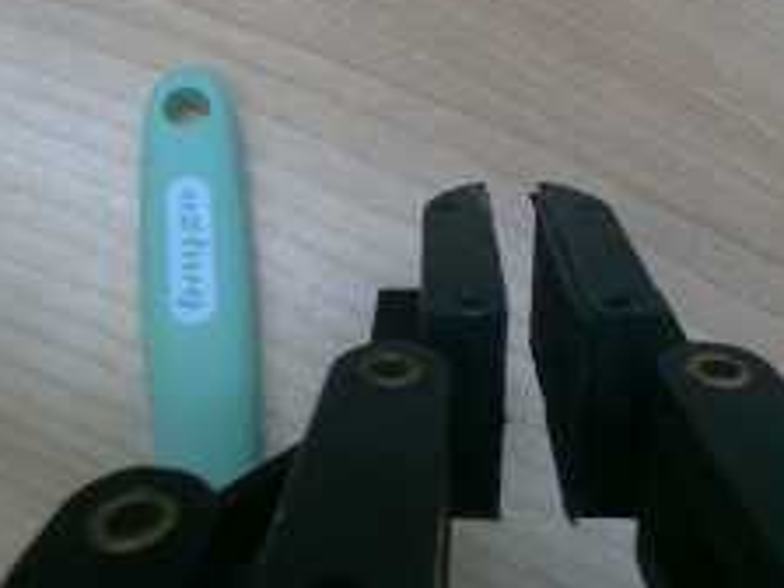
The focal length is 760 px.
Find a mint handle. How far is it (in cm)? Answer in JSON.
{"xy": [194, 288], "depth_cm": 12.1}
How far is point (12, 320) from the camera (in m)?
0.12
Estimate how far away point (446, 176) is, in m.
0.14
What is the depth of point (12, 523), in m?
0.11
